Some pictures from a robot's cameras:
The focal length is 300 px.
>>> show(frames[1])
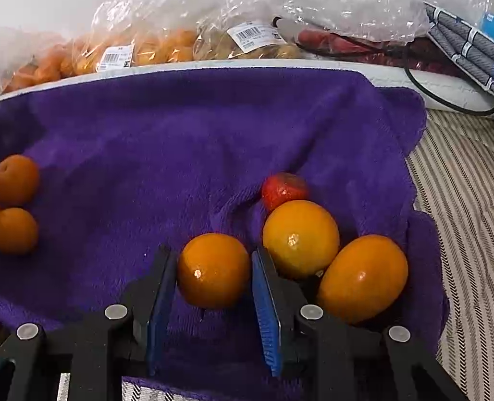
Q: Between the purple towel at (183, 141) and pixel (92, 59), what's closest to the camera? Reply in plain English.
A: The purple towel at (183, 141), it seems.
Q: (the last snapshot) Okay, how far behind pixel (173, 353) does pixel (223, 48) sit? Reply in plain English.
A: Looks like 14.3 centimeters.
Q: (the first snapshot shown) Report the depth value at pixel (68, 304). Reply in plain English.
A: Approximately 13.1 centimeters.
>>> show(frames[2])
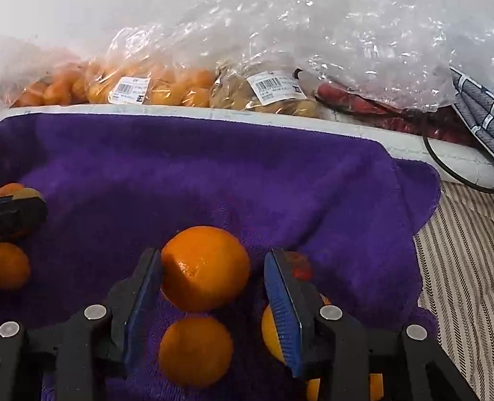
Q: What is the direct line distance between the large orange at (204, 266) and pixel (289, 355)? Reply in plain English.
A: I get 5.3 centimeters.
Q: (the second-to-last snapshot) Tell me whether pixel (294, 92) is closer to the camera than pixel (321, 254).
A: no
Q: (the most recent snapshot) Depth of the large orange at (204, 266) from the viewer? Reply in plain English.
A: Around 11.6 centimeters.
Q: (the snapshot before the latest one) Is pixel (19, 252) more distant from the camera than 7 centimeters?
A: yes
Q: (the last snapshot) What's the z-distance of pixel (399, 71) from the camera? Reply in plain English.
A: Estimated at 23.7 centimeters.
